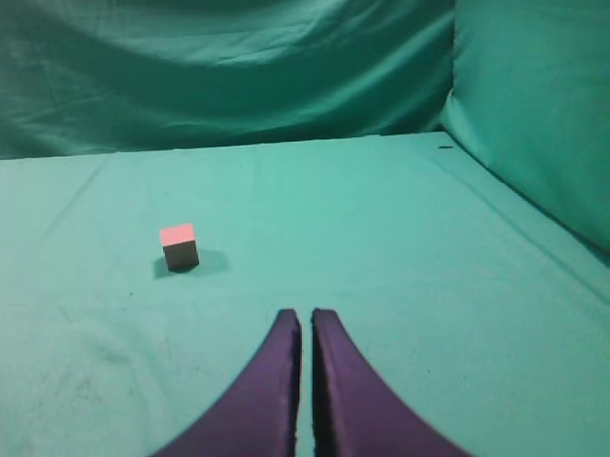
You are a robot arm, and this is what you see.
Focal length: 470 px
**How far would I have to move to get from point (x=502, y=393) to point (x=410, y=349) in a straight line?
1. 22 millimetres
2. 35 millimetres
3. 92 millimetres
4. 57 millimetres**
4

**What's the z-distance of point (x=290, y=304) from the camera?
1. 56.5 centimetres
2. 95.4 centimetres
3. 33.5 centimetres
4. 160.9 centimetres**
3

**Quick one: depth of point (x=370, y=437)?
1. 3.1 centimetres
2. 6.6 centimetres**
2

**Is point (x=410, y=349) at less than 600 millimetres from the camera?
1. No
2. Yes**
2

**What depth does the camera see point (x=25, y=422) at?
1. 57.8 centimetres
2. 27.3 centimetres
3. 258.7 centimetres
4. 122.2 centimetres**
2

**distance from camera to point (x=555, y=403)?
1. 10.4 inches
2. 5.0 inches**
1

